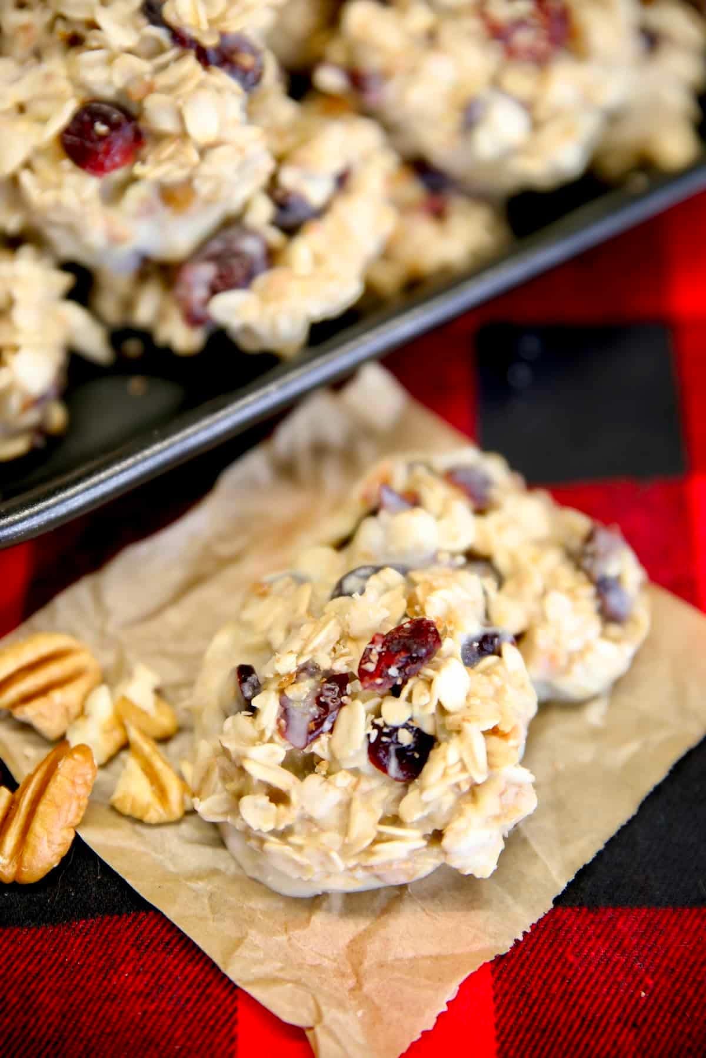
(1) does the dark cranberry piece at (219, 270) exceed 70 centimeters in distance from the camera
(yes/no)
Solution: No.
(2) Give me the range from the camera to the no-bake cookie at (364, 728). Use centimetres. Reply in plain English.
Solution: About 24.7 centimeters from the camera.
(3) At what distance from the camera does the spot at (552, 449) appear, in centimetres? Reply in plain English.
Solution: Depth: 32.8 centimeters.
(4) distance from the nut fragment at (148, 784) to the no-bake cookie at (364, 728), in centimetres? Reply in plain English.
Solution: Straight line: 4.0 centimeters.
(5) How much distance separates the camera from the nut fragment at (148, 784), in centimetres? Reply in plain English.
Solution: Approximately 26.1 centimeters.
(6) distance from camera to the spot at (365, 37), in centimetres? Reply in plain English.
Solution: 30.9 centimeters, roughly.
